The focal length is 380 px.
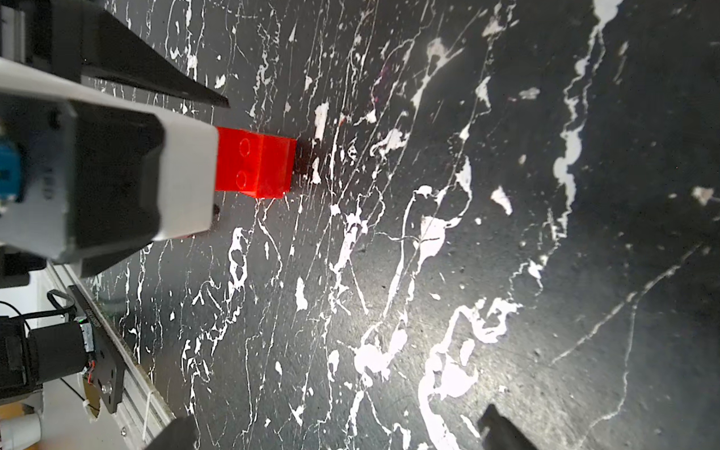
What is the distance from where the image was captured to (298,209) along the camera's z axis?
0.24 meters

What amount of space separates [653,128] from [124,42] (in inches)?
7.50

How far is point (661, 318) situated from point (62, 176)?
17.9 centimetres

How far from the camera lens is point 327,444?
0.23 meters

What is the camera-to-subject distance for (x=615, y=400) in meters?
0.14

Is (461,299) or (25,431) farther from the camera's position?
(25,431)

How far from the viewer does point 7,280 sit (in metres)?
0.14

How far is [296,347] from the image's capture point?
24.3 cm

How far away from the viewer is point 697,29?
0.403ft

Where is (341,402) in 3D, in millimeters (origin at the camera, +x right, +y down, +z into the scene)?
(-12, 96, 221)

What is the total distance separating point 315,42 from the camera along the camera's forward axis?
223 mm

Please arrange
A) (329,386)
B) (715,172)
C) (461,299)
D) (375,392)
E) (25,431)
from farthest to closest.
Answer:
1. (25,431)
2. (329,386)
3. (375,392)
4. (461,299)
5. (715,172)

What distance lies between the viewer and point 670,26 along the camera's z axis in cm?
12.7

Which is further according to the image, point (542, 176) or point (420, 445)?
point (420, 445)

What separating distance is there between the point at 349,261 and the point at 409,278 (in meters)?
0.04

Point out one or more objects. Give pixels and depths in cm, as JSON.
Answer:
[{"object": "red lego", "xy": [259, 165], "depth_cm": 20.1}]

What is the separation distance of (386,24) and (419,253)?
10.8 centimetres

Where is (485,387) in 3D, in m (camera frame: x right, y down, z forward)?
(0.054, 0.065, 0.169)
